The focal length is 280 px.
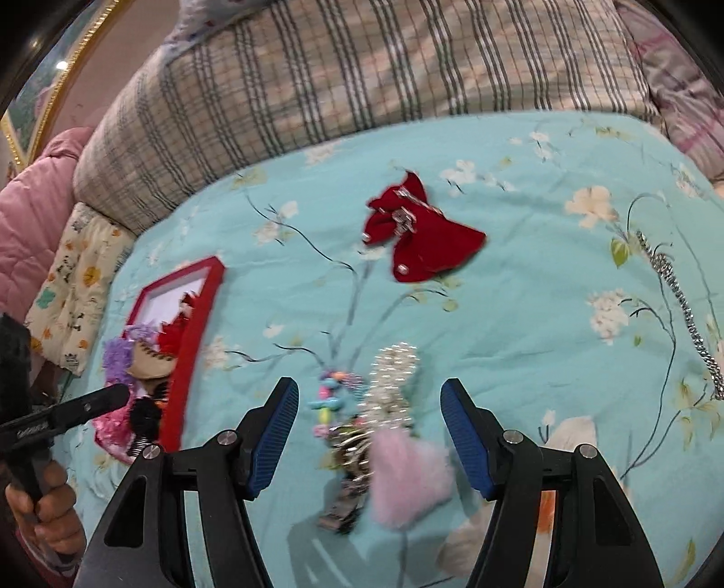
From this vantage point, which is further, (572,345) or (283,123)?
(283,123)

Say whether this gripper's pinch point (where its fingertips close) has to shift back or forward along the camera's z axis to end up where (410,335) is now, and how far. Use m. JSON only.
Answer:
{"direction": "forward", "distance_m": 0.066}

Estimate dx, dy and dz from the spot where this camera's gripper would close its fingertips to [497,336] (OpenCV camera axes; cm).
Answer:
(8.3, -2.0, 3.6)

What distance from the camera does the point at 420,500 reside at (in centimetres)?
11.1

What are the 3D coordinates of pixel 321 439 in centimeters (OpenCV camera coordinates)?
(-3.2, 9.1, 18.0)

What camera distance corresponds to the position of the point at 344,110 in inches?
14.12

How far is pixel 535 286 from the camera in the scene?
0.559 ft

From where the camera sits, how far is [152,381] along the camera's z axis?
24.7 cm

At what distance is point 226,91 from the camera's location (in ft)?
1.03

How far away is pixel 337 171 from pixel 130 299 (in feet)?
1.65

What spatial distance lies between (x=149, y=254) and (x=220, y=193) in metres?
0.24

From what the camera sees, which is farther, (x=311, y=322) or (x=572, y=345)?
(x=311, y=322)

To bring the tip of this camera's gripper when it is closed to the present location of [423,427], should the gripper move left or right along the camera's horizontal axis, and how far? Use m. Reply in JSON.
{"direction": "right", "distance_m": 0.032}

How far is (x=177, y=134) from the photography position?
358 mm

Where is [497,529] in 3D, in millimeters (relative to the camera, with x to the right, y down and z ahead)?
(30, 49, 43)

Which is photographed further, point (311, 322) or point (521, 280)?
point (311, 322)

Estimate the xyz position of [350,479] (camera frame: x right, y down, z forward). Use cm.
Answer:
(-1.0, 10.3, 14.9)

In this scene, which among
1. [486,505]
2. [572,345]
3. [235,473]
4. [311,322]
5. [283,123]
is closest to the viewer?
[235,473]

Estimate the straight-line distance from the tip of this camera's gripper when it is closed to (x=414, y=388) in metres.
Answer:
0.05

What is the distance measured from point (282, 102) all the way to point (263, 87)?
46 mm

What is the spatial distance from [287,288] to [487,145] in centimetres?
29.0

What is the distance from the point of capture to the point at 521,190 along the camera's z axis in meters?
0.22

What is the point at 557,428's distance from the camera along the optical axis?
0.12 m

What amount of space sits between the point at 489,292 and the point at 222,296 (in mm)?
310

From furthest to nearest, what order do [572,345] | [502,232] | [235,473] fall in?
1. [502,232]
2. [572,345]
3. [235,473]

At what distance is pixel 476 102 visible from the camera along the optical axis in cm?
32.7

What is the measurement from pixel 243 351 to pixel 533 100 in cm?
56.2
